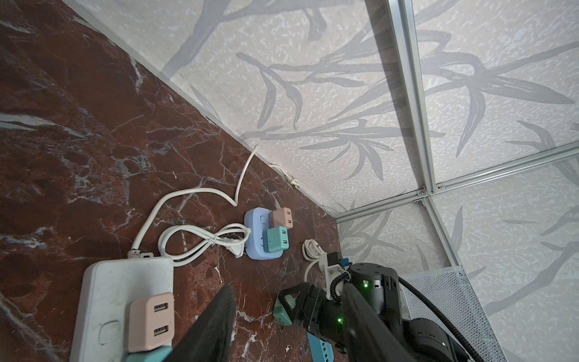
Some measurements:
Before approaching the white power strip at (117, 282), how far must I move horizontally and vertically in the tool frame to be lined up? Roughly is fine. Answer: left: 17 cm, then down: 9 cm
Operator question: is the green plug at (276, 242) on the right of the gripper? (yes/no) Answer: no
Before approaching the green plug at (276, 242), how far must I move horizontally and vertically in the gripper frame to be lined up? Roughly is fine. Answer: left: 2 cm, then down: 19 cm
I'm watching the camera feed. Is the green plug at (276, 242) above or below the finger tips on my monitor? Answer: above
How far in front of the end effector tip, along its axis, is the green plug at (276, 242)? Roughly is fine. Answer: 24 cm
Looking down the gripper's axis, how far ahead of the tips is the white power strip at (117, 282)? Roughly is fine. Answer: 8 cm
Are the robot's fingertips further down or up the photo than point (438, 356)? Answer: up
